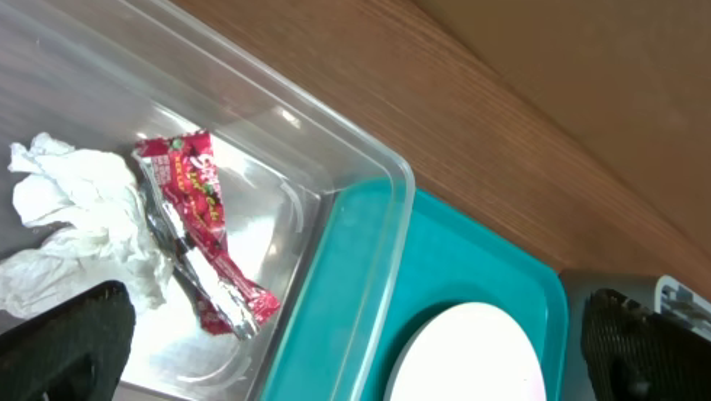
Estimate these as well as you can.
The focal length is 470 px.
Input: With a tolerance of 2in, is the gripper pointed at the red wrapper seen at x=198, y=221?
Output: Nope.
Input: How far should I advance the hand so its fingertips are level with the white napkin seen at x=76, y=221?
Output: About 5.8in.
Input: Where along the depth axis is the red wrapper seen at x=198, y=221, counting from the camera?
Output: About 11.1in.
